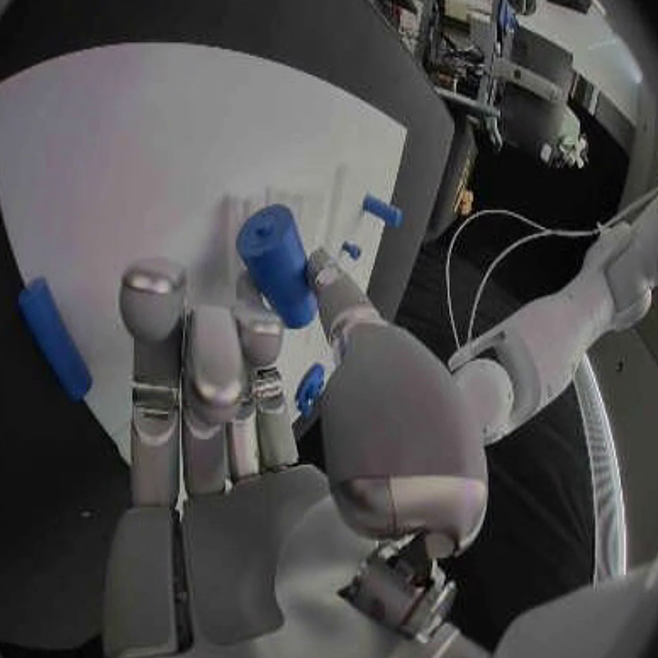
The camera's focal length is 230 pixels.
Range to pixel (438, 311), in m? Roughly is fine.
1.69
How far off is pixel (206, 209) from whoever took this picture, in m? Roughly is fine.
0.11
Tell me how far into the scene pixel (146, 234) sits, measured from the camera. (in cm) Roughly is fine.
9
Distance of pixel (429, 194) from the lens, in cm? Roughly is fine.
53
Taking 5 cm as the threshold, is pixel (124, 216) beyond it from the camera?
yep
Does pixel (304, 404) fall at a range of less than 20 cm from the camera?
nope
